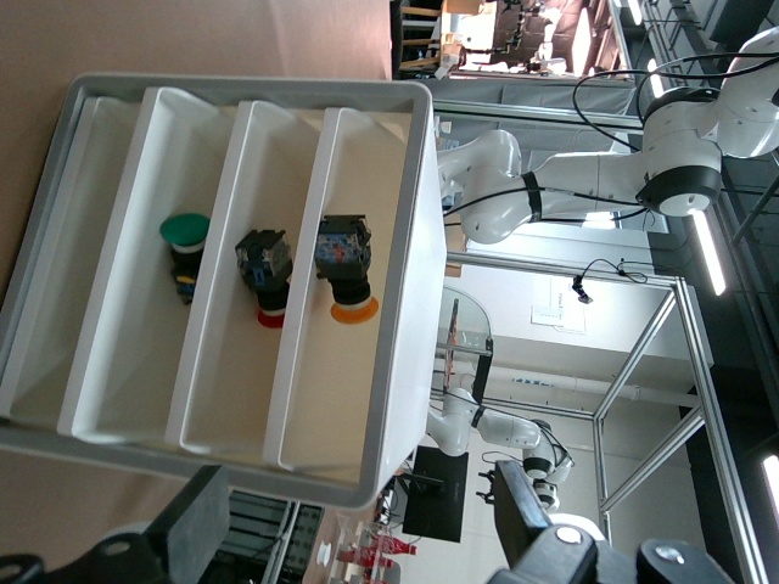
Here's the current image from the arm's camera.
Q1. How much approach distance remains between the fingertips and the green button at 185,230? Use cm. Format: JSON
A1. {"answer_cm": 21}

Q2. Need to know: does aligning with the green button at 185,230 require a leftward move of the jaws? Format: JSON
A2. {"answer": true}

